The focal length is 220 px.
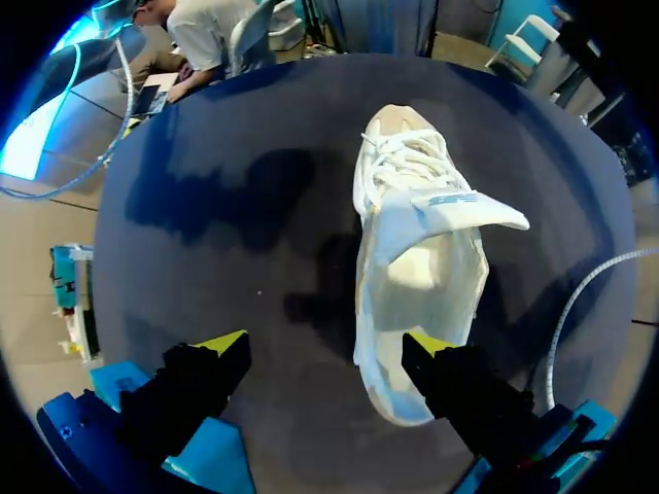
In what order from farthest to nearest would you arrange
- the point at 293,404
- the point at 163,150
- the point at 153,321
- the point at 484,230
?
the point at 163,150, the point at 153,321, the point at 293,404, the point at 484,230

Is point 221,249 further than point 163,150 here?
No

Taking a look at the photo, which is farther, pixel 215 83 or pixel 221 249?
pixel 215 83

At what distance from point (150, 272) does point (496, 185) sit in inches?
21.89

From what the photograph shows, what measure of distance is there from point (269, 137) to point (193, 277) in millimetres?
229

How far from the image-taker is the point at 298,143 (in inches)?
10.05

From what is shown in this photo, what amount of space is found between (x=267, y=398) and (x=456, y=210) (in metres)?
0.306

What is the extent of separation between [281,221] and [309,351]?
15.6cm

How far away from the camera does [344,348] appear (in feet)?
0.745

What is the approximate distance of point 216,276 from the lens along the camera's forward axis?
266 mm

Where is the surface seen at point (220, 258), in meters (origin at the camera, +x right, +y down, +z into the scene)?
(-0.142, 0.009, 0.266)

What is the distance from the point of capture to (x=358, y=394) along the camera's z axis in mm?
219

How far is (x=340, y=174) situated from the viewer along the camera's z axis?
0.241 metres

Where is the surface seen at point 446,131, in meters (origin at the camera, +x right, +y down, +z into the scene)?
(0.153, -0.156, 0.219)

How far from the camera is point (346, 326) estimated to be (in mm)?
228

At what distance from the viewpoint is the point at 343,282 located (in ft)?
0.763

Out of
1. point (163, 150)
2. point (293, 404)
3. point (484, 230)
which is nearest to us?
point (484, 230)

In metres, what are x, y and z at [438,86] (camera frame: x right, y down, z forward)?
(0.164, -0.246, 0.223)

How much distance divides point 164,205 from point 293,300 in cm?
29.5

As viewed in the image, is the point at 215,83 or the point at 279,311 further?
the point at 215,83

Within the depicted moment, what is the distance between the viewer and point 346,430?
0.217 m

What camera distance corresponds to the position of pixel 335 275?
235 millimetres

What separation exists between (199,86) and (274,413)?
1118mm
